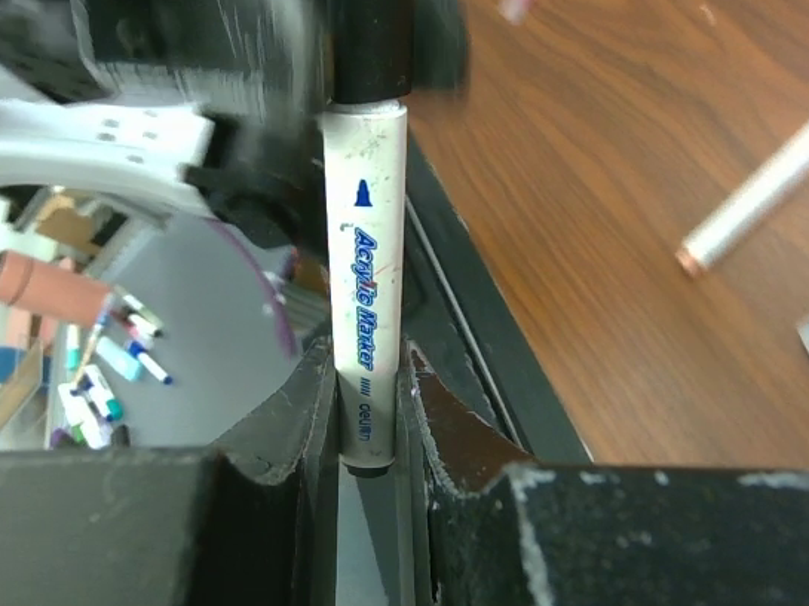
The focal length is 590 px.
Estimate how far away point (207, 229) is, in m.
0.66
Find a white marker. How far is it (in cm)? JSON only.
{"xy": [367, 137], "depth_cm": 8.8}
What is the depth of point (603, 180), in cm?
35.1
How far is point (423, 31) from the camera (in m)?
0.09
